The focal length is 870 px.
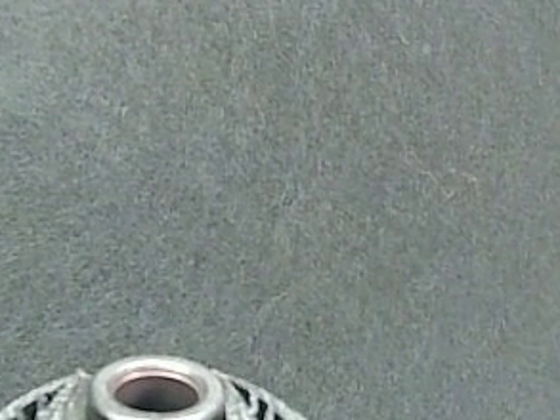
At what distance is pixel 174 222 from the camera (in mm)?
231

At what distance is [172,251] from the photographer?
22.6 cm

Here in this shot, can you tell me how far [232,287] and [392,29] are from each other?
138 millimetres

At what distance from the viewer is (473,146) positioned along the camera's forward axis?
0.315 metres

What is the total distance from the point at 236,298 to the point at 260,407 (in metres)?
0.105

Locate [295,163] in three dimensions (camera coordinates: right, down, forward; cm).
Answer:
(0.4, -1.4, 26.6)

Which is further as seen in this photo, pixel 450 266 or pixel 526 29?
pixel 526 29

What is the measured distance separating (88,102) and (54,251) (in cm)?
4.9

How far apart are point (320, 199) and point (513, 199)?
0.274 feet

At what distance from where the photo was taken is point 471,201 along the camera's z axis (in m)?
0.300

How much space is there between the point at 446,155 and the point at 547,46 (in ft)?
0.320

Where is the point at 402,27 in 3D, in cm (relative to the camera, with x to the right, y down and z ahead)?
(4.4, -6.6, 32.8)

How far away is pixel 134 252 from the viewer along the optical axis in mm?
219

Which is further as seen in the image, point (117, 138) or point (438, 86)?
point (438, 86)

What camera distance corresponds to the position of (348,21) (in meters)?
0.313

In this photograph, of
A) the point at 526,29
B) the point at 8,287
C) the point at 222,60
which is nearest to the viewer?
the point at 8,287

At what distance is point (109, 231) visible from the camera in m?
0.218

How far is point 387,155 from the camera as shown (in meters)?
0.289

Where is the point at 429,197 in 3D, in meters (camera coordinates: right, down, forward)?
(0.048, -0.004, 0.290)

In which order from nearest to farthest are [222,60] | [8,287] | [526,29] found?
[8,287] → [222,60] → [526,29]

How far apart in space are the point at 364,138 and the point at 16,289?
133mm

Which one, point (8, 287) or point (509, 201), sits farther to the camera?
point (509, 201)

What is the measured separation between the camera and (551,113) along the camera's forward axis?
0.351m
